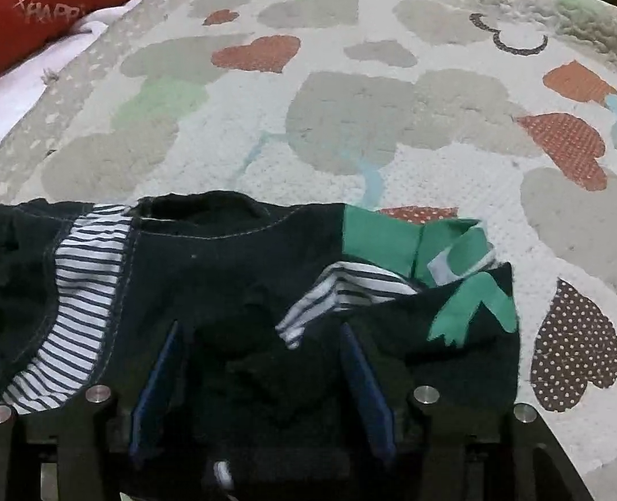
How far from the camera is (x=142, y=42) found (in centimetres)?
34.9

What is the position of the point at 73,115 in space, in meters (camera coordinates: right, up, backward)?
(-0.233, 0.136, -0.279)

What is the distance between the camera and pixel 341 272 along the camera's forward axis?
0.478 ft

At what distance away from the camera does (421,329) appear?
123 mm

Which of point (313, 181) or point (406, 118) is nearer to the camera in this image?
point (313, 181)

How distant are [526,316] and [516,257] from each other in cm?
3.5

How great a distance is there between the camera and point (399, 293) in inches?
5.42

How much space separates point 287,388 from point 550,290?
0.510ft

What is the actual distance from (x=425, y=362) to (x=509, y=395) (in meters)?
0.046

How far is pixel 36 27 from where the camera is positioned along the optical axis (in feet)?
1.311

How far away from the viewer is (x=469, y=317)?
0.124 meters

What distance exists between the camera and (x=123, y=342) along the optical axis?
6.00 inches

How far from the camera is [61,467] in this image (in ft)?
0.146

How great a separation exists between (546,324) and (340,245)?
123 millimetres

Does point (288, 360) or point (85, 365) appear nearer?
point (288, 360)

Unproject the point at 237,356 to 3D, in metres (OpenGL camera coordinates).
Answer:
(-0.025, -0.039, -0.124)

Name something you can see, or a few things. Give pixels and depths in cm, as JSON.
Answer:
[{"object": "pants", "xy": [209, 261], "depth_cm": 16.5}]

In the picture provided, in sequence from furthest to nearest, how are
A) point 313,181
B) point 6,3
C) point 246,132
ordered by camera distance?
1. point 6,3
2. point 246,132
3. point 313,181
